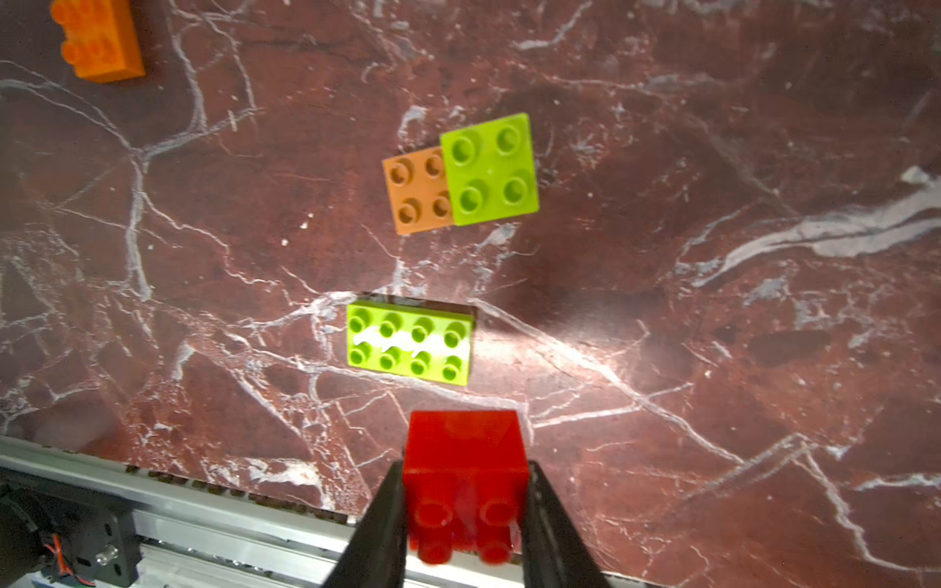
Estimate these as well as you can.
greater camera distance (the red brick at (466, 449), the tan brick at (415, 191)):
The tan brick
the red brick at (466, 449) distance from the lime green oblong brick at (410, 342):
3 inches
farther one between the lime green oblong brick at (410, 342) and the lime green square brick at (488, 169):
The lime green oblong brick
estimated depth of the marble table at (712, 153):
5 inches
